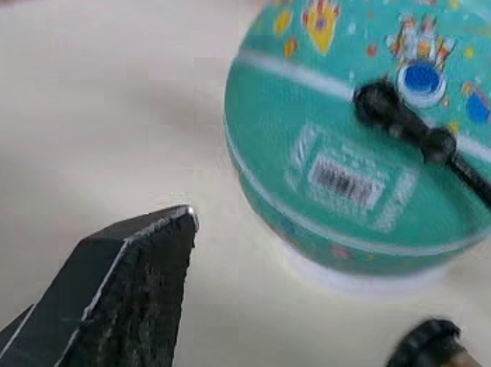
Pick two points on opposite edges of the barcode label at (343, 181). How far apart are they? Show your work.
True span ≈ 3.2 cm
Endpoints: (313, 166), (378, 199)
Span in pixels = sqrt((378 - 313)^2 + (199 - 166)^2) = 73 px
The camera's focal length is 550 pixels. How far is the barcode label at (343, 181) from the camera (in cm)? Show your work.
Distance = focal length * true span / span in pixels = 550 * 3.2 / 73 = 24.1 cm
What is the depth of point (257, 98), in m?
0.260
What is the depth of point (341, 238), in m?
0.257
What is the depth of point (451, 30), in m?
0.243
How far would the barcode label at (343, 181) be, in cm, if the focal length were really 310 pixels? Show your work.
Distance = focal length * true span / span in pixels = 310 * 3.2 / 73 = 13.6 cm
